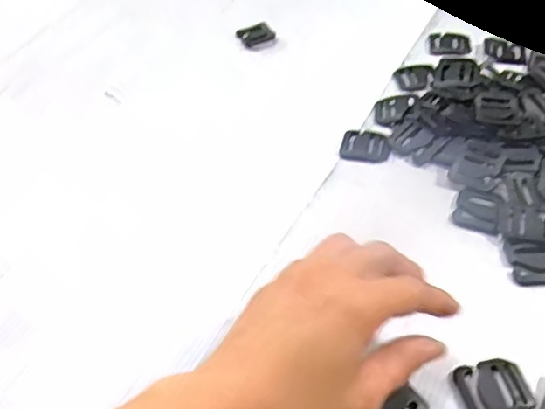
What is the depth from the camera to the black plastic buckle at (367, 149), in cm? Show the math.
Opposite edges: (340, 145), (390, 151)
Physical size across the line of sight ≈ 3.7 cm
Apparent size = √((390 − 340)² + (151 − 145)²) = 50 px
Focal length ≈ 570 px
Distance from the camera = focal length × physical size / apparent size = 570 × 3.7 / 50 = 42.2 cm
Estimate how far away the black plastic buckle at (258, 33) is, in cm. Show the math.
Opposite edges: (240, 40), (273, 29)
Physical size across the line of sight ≈ 3.2 cm
Apparent size = √((273 − 240)² + (40 − 29)²) = 35 px
Distance from the camera = focal length × physical size / apparent size = 570 × 3.2 / 35 = 52.1 cm
